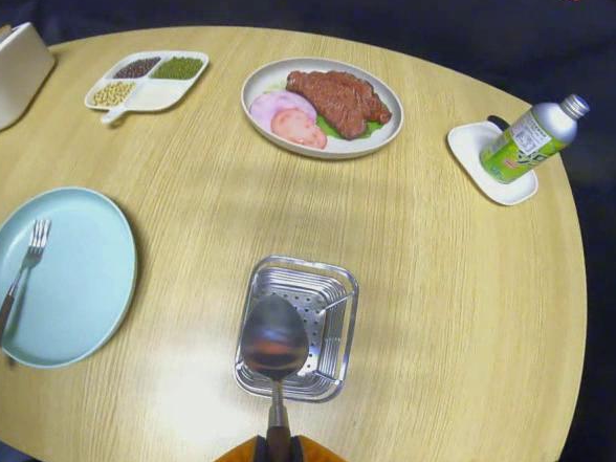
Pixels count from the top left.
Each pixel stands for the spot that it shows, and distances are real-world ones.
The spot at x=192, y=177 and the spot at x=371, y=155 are 20.7 cm apart.
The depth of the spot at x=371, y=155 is 40.3 cm.
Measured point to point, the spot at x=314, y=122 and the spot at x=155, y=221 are 22.6 cm apart.
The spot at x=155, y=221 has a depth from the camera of 33.2 cm.
